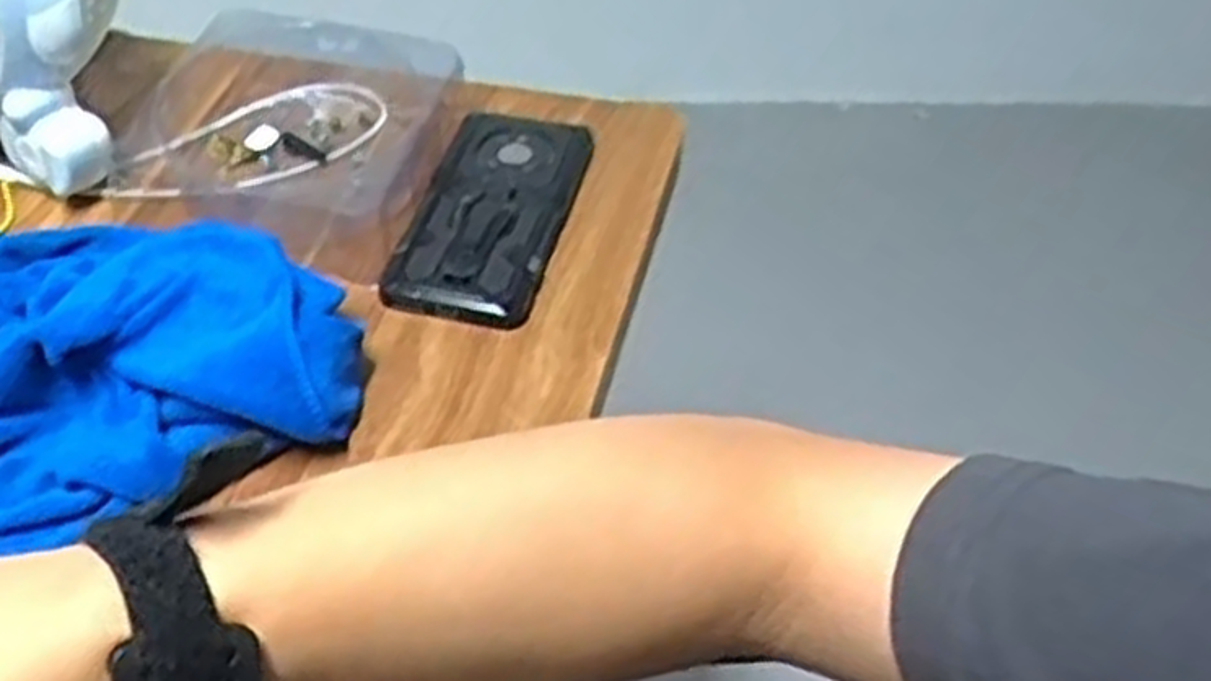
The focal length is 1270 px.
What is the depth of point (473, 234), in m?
0.715
